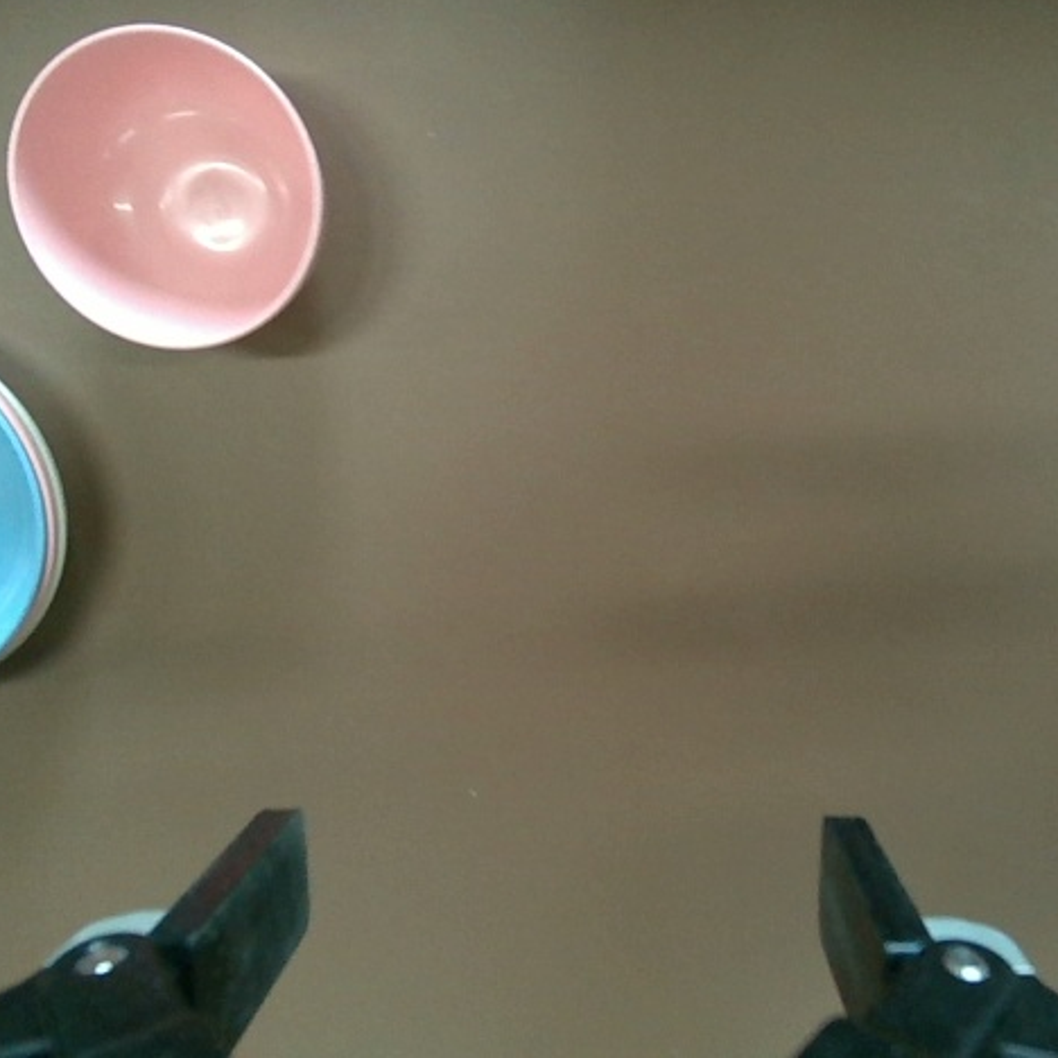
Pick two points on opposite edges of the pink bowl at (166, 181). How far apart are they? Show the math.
Physical span ≈ 13.7 cm
Edges: (165, 25), (165, 347)
Apparent span = 347 - 25 = 322 px
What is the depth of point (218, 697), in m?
0.492
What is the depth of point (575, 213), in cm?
44.4
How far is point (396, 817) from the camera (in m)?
0.510
